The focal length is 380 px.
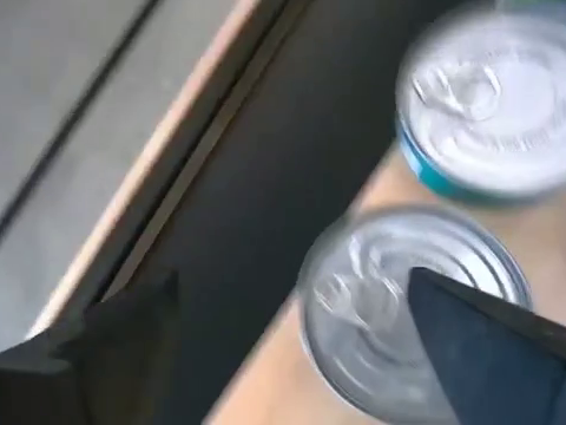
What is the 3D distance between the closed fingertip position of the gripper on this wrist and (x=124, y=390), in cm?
5.3

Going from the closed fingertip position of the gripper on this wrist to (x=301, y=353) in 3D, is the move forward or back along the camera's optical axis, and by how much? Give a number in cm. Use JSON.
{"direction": "forward", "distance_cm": 7.9}

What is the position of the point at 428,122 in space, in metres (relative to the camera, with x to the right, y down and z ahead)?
(0.062, -0.038, 0.166)

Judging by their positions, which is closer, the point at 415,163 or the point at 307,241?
the point at 415,163

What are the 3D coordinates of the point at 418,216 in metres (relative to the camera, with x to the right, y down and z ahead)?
(0.064, 0.002, 0.187)

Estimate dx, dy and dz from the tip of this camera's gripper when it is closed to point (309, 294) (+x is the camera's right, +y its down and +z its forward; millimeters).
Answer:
(9, 20, 79)

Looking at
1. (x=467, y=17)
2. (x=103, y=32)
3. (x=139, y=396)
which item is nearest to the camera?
(x=139, y=396)

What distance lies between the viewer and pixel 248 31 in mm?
277

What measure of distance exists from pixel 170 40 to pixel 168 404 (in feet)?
4.660

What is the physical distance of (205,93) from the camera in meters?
0.271

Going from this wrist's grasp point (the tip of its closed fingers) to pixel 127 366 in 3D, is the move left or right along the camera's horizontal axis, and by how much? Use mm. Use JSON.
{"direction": "left", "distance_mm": 34}

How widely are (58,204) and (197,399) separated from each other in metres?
1.371

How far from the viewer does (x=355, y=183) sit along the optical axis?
0.245 meters

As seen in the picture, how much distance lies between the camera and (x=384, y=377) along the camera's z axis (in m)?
0.178

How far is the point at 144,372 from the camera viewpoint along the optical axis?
80 mm

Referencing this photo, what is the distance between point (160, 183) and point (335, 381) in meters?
0.174

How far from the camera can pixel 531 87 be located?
6.34 inches

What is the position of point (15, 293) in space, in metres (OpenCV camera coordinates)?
(-0.973, 0.294, 1.321)

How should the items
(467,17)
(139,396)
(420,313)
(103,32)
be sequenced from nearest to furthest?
(139,396)
(420,313)
(467,17)
(103,32)

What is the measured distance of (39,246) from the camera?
134.1 cm

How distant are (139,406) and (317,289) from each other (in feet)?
0.393

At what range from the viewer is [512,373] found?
7.1cm

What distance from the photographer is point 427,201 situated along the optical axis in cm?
18.8

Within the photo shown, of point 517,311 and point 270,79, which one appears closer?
point 517,311

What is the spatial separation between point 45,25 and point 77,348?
2009mm

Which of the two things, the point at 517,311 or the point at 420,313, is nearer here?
the point at 517,311

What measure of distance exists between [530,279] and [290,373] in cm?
11.7
